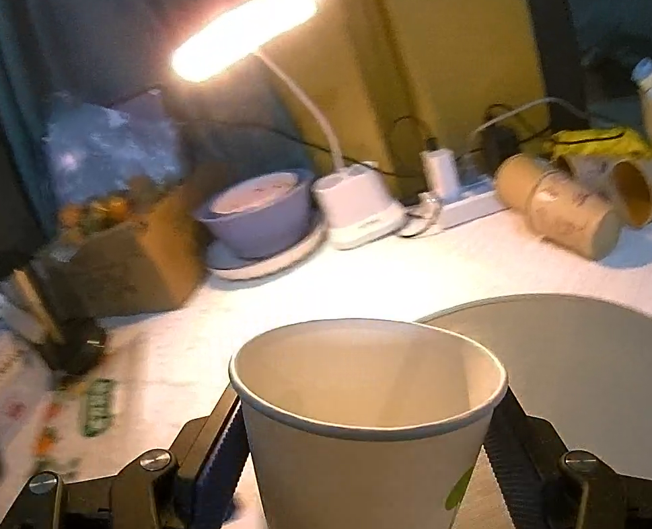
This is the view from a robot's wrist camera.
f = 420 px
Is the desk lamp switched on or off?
The desk lamp is switched on.
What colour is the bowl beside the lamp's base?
The bowl is a bluish purple.
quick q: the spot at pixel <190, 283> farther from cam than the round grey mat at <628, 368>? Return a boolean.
True
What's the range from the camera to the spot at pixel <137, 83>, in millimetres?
Somewhere near 584 mm.
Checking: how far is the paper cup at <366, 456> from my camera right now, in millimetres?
It's about 72 mm away.
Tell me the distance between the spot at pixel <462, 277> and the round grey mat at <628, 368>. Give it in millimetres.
Around 197 mm.
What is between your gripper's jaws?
A paper cup.
